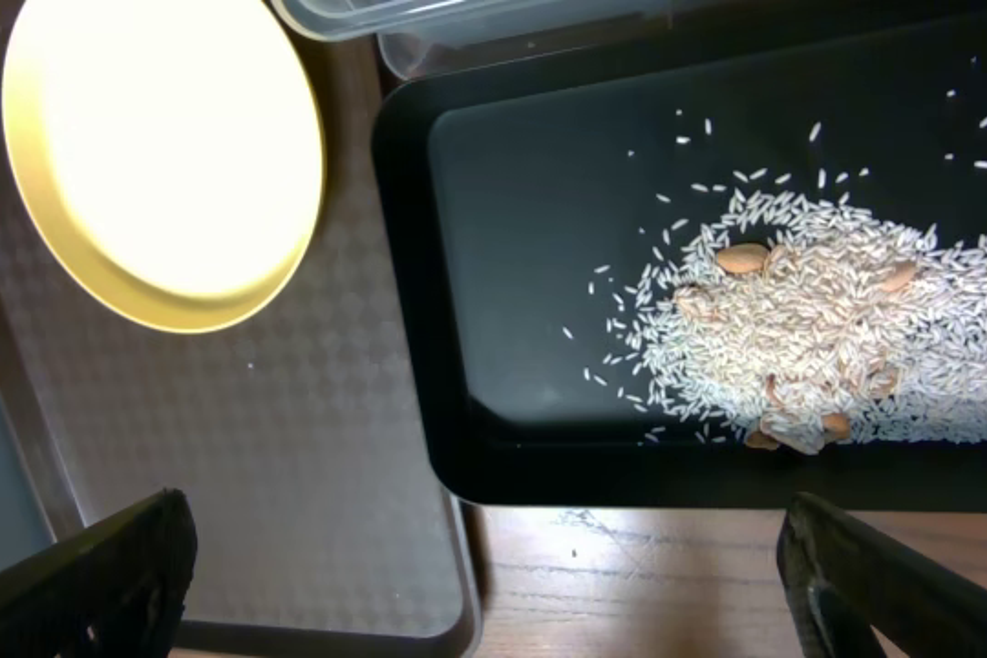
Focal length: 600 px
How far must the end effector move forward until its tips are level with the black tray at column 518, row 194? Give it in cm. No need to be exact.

20 centimetres

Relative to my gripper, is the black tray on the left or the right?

Right

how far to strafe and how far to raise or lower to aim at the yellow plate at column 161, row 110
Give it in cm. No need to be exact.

Left 16 centimetres, then up 5 centimetres

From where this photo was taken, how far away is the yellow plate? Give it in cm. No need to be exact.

30 centimetres

